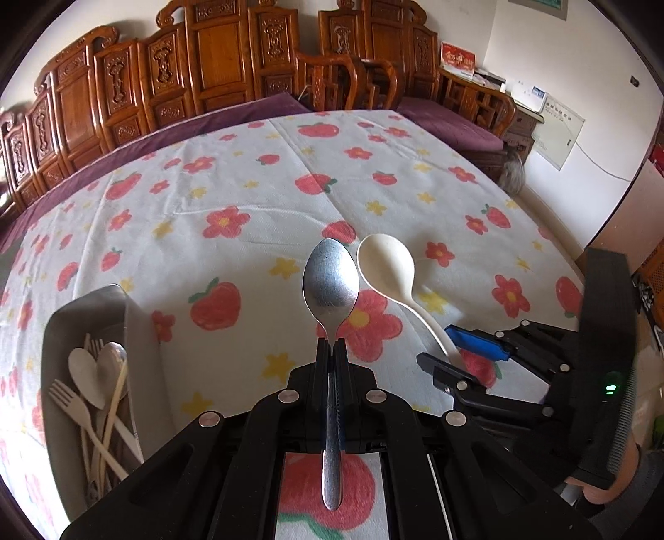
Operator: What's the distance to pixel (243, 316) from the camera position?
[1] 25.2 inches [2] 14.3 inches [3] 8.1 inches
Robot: 3
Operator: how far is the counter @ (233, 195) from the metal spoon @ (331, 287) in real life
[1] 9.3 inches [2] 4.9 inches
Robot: 1
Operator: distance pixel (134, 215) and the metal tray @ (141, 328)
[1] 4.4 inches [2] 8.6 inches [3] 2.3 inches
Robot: 2
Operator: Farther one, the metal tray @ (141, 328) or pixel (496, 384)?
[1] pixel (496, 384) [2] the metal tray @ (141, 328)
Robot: 1
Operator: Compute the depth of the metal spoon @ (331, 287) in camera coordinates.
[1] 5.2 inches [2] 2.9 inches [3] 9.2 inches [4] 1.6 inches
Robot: 1
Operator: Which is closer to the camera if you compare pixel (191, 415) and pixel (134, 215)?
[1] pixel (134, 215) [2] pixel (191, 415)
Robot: 2
